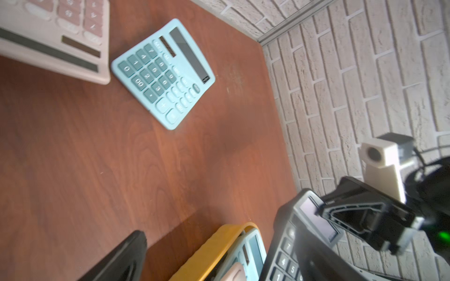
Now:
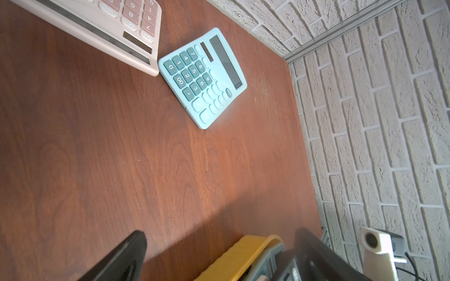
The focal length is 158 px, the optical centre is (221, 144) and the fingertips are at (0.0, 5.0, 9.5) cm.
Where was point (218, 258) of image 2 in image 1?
[196, 250]
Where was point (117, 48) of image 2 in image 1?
[53, 59]
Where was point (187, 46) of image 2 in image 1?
[144, 43]
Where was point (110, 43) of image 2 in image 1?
[45, 54]
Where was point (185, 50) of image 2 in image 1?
[142, 48]
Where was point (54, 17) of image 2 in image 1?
out of view
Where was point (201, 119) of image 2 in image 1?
[168, 119]
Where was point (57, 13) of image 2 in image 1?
out of view
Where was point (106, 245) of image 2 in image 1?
[75, 261]
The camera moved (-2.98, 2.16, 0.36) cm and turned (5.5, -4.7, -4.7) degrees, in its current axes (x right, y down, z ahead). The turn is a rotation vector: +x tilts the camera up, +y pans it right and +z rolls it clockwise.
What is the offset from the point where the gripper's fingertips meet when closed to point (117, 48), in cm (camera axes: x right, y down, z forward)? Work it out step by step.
Same point in image 1: (53, 59)
Lens distortion: small
Without the rotation = (53, 59) rotated by (-5.5, 4.7, 4.7) degrees = (91, 72)
Parallax in x = 91 - 117 = -26 px
Pixels from centre = 91 - 221 = -130 px
Depth = (focal length * move right - pixels from centre * move ahead) / parallax = (158 * (-2.98) - (-130) * 0.36) / (-26) = (-470.84 - (-46.8)) / (-26) = -424.04 / (-26) = 16.3 cm
Right of the camera ≈ -10.7 cm
Down from the camera ≈ -9.3 cm
From the fingertips = (right, down, depth) - fingertips = (-10.7, -9.3, 16.3) - (0.0, 5.0, 9.5) = (-10.7, -14.3, 6.8) cm
Would closing now pinch that exact spot? no
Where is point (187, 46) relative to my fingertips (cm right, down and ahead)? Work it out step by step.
Same point in image 1: (144, 43)
Lens distortion: small
Without the rotation = (144, 43) rotated by (-5.5, 4.7, 4.7) degrees = (170, 61)
Parallax in x = 170 - 187 = -17 px
Pixels from centre = 170 - 221 = -51 px
Depth = (focal length * move right - pixels from centre * move ahead) / parallax = (158 * (-2.98) - (-51) * 0.36) / (-17) = (-470.84 - (-18.36)) / (-17) = -452.48 / (-17) = 26.6 cm
Right of the camera ≈ -5.7 cm
Down from the camera ≈ -15.5 cm
From the fingertips = (right, down, depth) - fingertips = (-5.7, -15.5, 26.6) - (0.0, 5.0, 9.5) = (-5.7, -20.5, 17.1) cm
Would closing now pinch that exact spot? no
